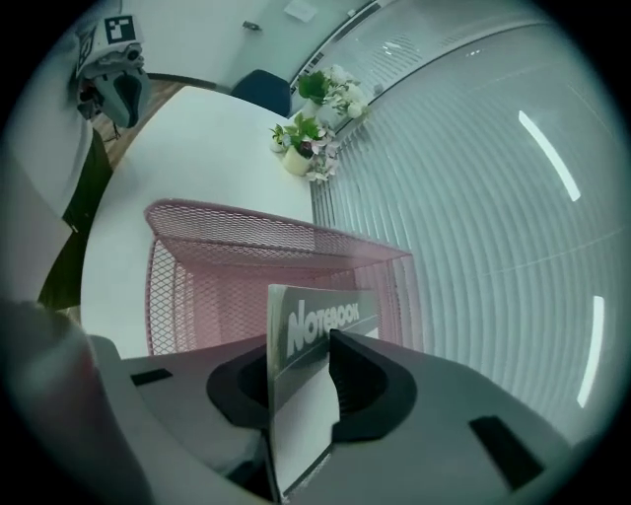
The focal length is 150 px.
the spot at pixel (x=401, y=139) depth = 0.28 m
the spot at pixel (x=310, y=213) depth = 0.49 m
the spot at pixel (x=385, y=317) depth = 0.27 m
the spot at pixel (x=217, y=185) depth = 0.33 m
